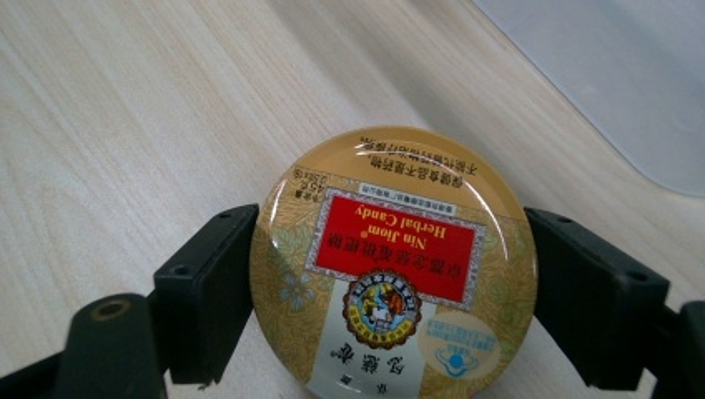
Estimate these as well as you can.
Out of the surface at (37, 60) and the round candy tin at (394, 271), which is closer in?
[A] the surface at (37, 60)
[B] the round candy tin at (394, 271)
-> B
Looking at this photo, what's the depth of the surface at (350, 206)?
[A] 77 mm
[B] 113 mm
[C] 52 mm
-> A
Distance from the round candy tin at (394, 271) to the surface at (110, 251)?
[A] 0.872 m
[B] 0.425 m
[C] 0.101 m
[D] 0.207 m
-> C
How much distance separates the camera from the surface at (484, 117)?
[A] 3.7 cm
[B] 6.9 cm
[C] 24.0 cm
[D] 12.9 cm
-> D
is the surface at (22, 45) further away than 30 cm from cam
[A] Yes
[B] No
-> B
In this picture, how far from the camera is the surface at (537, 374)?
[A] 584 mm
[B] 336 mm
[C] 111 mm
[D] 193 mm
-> C
